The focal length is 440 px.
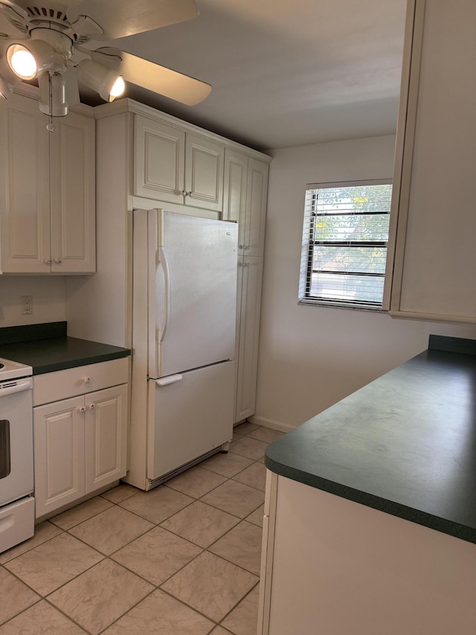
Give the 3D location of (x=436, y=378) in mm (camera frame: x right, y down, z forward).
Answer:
(982, 302, 2184)

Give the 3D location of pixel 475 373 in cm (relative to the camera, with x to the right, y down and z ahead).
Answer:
(126, 30, 234)

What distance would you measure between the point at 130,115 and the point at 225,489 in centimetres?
237

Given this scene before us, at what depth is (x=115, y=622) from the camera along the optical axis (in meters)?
1.78

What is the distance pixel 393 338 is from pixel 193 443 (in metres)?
1.66

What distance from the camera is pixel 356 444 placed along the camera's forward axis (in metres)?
1.33

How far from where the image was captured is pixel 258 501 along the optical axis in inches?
108

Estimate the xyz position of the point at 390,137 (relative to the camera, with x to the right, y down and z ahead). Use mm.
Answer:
(1111, -1314, 3219)

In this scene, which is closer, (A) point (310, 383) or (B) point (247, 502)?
(B) point (247, 502)

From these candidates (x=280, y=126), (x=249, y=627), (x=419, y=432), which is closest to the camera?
(x=419, y=432)

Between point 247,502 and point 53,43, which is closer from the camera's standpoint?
point 53,43

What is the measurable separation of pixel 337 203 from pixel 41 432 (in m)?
2.64

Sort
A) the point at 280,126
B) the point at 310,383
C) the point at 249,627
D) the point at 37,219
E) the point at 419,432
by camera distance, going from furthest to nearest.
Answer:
the point at 310,383 > the point at 280,126 > the point at 37,219 > the point at 249,627 > the point at 419,432

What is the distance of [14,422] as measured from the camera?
7.00ft

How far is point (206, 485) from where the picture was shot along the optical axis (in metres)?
2.91

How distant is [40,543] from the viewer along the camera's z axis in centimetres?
225

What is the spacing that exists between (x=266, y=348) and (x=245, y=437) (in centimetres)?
79

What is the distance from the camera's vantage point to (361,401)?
1.75 meters

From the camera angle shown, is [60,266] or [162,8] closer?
[162,8]

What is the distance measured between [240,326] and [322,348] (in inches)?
27.5

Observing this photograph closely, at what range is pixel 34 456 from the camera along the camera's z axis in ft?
7.41

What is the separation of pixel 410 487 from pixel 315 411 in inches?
105

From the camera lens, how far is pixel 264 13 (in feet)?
5.54
